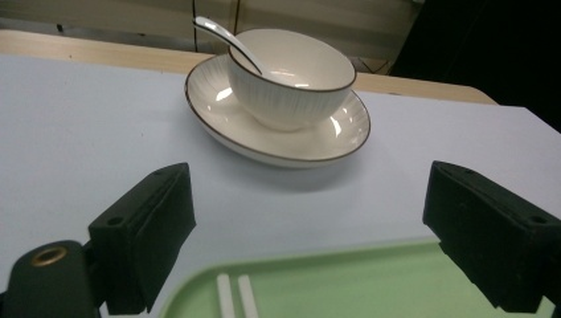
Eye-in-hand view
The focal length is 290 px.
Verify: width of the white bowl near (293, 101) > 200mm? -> no
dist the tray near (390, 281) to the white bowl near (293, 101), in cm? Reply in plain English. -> Between the tray near (390, 281) and the white bowl near (293, 101), the distance is 14.6cm.
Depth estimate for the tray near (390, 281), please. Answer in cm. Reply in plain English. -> Measured from the camera, the tray near (390, 281) is 19.6cm away.
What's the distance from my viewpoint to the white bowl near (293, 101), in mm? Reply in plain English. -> The white bowl near (293, 101) sits 219mm from the camera.
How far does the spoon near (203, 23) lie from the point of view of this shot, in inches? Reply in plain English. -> In this image, the depth of the spoon near (203, 23) is roughly 8.9in.
